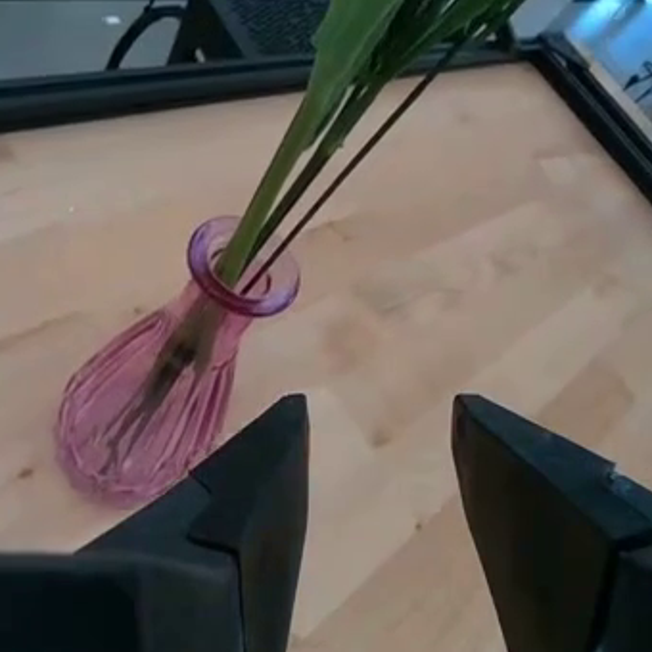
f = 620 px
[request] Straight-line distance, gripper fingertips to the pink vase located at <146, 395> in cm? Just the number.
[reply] 14.1
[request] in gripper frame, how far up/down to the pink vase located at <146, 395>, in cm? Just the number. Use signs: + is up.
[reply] -4.8
